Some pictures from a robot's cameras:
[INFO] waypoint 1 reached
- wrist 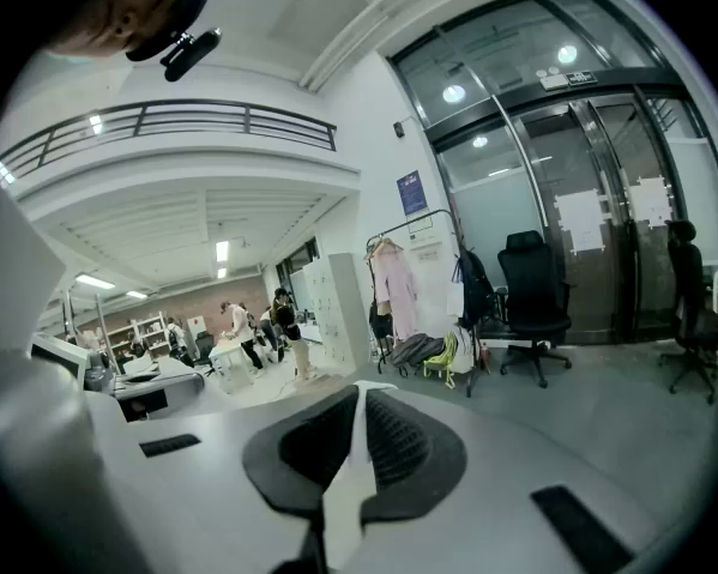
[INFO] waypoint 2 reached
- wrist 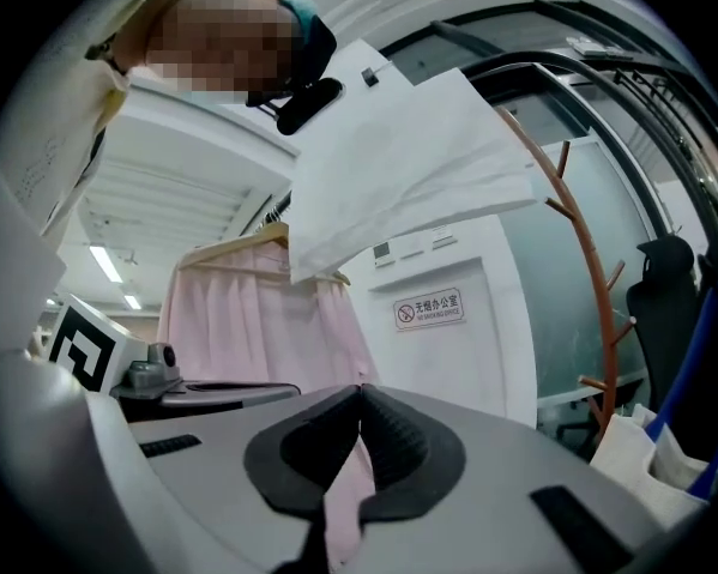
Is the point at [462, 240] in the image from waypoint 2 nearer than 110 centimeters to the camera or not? Yes.
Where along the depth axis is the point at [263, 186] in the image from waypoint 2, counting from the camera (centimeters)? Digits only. 126
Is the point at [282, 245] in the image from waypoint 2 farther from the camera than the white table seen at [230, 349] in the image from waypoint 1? No.
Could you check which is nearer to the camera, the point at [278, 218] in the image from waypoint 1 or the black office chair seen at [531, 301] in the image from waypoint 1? black office chair seen at [531, 301] in the image from waypoint 1
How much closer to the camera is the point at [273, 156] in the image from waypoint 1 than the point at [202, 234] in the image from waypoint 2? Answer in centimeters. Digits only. 29
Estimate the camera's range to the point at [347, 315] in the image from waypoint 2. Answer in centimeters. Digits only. 54
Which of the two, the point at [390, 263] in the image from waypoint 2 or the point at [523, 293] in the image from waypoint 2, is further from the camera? point at [390, 263] in the image from waypoint 2
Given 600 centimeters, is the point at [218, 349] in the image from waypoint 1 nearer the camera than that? Yes.
